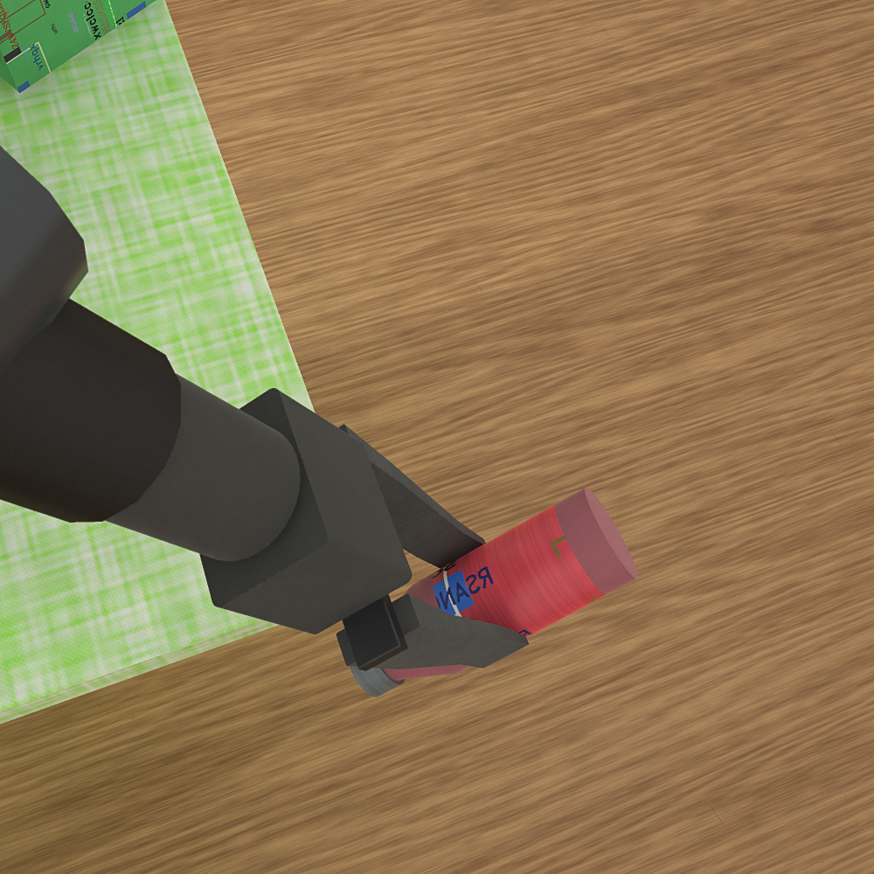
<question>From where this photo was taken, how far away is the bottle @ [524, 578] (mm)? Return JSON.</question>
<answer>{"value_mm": 421}</answer>
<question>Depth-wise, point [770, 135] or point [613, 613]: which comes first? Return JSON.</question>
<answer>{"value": "point [613, 613]"}</answer>
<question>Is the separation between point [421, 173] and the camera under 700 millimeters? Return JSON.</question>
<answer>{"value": false}</answer>
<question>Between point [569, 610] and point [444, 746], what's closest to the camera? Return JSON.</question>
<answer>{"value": "point [569, 610]"}</answer>
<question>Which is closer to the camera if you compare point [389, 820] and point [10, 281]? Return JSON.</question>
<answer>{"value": "point [10, 281]"}</answer>
